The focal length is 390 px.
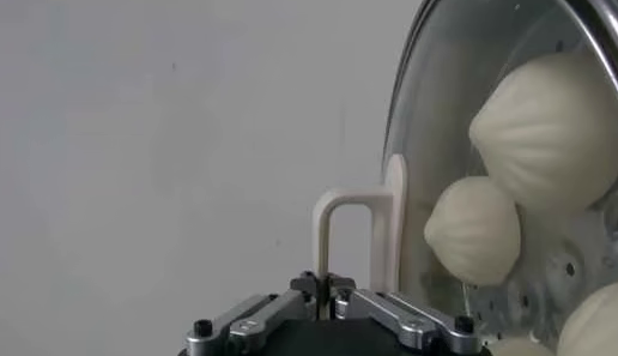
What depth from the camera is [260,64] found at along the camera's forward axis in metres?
0.485

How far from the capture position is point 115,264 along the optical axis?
1.659 feet

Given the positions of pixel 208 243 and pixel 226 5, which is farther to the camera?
pixel 208 243

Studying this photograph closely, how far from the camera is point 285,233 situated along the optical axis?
52.6cm

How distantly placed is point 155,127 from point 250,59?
145 millimetres

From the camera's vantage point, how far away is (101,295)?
0.511 metres

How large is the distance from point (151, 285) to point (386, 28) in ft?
1.468

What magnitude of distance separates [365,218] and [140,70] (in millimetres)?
339

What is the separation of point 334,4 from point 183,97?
0.215 m

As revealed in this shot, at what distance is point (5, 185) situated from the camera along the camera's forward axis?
474 mm

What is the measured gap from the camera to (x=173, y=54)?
0.474 m

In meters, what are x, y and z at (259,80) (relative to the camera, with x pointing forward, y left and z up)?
(0.488, 0.062, 0.119)

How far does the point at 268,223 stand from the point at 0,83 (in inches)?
14.32

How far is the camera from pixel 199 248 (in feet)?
1.704

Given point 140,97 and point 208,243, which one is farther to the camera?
point 208,243

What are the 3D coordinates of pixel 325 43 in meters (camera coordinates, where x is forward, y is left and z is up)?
(0.487, -0.019, 0.164)

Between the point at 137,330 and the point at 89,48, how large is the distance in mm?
367

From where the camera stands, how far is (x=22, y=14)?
1.477 ft

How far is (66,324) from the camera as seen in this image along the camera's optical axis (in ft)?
1.681

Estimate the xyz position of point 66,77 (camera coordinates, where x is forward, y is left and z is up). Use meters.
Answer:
(0.466, 0.291, 0.120)
